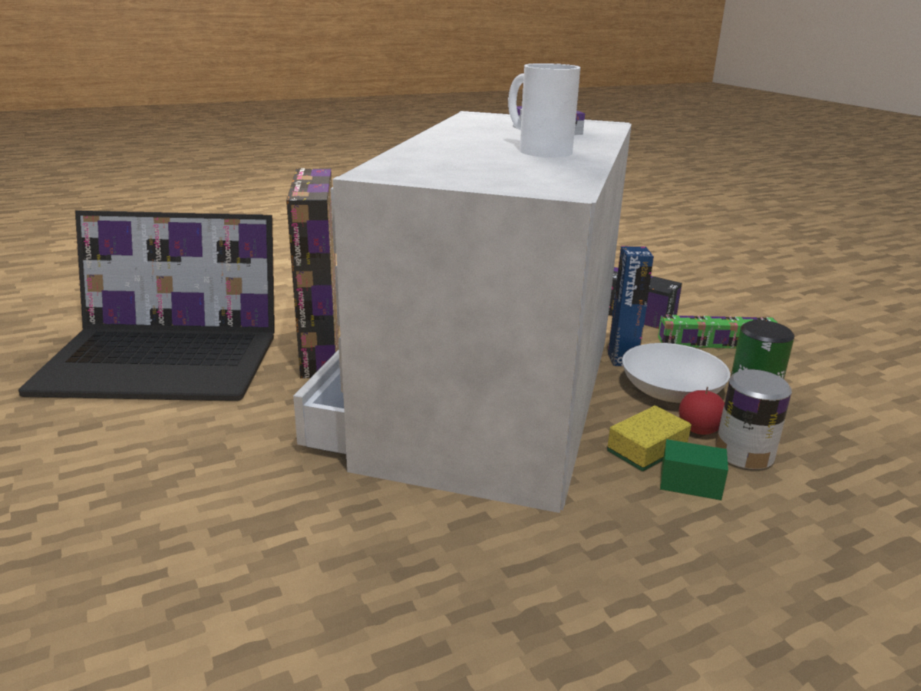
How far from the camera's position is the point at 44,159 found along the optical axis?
2.435 meters

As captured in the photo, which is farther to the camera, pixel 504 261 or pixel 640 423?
pixel 640 423

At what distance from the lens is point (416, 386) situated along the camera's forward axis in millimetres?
847

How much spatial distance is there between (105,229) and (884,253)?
1673 mm

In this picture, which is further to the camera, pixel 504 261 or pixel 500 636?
pixel 504 261

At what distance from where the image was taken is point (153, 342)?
1215mm

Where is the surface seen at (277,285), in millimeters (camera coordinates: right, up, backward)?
(-365, 120, -1487)

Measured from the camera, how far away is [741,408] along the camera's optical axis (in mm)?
924

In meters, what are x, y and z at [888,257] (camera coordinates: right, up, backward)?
(0.996, 0.205, -1.738)

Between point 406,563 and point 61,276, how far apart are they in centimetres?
110.0

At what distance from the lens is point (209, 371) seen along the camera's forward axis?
1.131 metres

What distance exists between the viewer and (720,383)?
111.2 cm

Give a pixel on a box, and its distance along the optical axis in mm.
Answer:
(629, 301), 1155 mm

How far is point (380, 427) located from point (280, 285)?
0.688 m

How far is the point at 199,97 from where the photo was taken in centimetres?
358.6

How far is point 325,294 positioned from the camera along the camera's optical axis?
3.566ft

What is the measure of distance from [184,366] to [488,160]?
1.918 ft

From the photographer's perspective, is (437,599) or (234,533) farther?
(234,533)
